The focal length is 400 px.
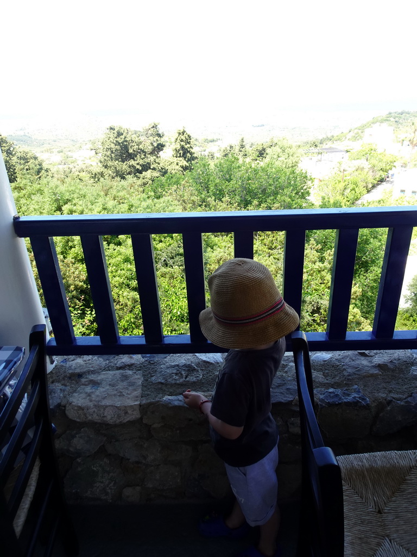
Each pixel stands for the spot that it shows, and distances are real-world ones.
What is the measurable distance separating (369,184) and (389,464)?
89.2 feet

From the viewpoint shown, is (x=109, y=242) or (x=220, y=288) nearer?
(x=220, y=288)

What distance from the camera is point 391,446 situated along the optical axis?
1603 mm

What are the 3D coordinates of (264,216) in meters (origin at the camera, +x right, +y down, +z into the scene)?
(0.20, -0.22, 1.47)

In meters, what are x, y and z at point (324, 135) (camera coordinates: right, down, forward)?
(8.30, -10.20, 28.95)

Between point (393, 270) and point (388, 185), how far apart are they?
88.4 ft

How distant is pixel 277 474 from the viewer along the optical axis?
63.0 inches

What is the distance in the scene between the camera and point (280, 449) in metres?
1.57

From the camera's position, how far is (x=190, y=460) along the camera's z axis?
160cm

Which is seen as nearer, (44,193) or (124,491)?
(124,491)

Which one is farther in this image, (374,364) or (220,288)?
(374,364)

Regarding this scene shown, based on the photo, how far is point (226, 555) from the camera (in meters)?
1.42

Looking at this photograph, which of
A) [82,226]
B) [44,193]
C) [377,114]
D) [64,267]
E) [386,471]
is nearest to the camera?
[386,471]

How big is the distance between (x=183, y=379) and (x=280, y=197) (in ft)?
72.9

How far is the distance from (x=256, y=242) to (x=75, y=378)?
57.1ft

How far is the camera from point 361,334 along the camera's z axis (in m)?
1.76

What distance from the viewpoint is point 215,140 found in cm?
2678

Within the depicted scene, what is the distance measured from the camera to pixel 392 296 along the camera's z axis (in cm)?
162

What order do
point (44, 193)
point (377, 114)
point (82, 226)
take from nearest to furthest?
point (82, 226) < point (44, 193) < point (377, 114)

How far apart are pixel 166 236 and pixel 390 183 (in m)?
15.5

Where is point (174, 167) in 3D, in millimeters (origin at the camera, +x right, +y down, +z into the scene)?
(-2036, -6663, 24266)

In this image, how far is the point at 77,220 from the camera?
1512 mm

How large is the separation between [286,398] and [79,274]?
17.1m
